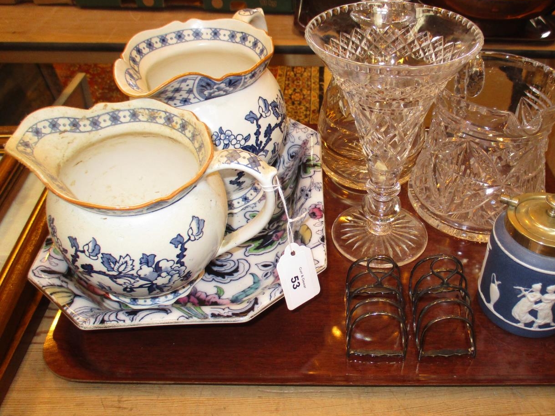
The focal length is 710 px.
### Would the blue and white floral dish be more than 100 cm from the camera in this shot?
No

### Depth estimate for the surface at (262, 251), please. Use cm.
66.9 cm

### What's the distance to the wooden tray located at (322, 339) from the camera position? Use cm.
60.6 cm

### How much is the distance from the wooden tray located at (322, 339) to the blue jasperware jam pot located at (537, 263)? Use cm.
19.0 cm

